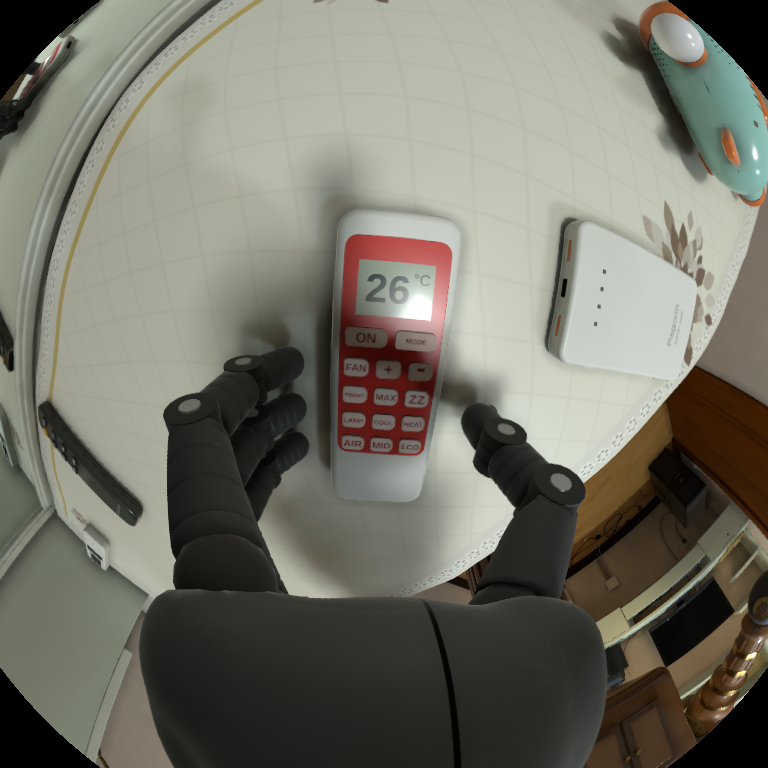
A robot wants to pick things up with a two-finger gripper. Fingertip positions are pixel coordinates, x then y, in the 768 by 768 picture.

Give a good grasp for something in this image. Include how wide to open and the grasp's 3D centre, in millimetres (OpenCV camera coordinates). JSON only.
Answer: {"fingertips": [[615, 380], [641, 238]], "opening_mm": 90, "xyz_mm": [147, -44, 121]}

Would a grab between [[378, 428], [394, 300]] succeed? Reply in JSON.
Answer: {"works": false, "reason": "too_narrow"}

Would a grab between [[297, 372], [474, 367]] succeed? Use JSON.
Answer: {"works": true}

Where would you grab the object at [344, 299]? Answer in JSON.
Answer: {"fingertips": [[310, 366], [459, 377]]}

